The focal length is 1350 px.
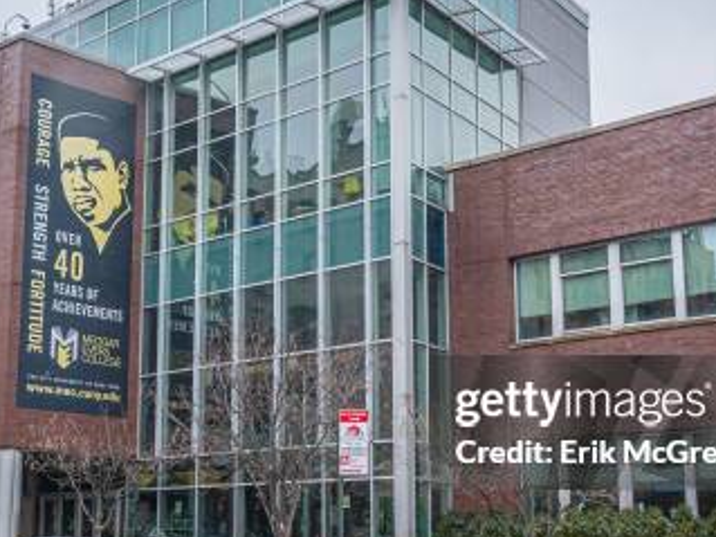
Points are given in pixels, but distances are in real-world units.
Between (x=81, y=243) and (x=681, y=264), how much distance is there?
1503cm

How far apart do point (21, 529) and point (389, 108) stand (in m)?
15.1

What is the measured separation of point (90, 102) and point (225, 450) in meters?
11.6

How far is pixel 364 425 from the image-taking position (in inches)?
750

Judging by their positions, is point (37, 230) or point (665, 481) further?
point (37, 230)

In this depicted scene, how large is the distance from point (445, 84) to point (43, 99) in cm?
1004

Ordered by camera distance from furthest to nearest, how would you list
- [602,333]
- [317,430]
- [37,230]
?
[37,230], [602,333], [317,430]

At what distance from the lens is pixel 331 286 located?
3047cm

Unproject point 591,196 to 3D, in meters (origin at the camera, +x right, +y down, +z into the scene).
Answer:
(4.89, -1.51, 28.47)

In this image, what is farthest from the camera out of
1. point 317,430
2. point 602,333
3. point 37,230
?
point 37,230

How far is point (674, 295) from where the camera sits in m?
27.0

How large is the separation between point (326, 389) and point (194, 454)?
7861mm

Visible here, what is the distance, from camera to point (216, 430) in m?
26.1

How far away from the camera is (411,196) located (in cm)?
2993

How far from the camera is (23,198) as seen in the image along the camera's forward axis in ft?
107

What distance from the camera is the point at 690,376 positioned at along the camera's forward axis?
26.2 metres

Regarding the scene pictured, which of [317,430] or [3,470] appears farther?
[3,470]

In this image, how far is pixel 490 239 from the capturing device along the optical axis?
30.1 m

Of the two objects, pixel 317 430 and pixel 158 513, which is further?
pixel 158 513

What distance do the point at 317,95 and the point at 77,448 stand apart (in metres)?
9.88

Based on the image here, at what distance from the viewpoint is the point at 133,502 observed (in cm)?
3327

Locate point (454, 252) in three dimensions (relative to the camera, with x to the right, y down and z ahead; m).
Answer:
(2.19, -0.36, 30.77)

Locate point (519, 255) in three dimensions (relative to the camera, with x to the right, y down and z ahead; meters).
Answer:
(3.53, -0.30, 29.65)
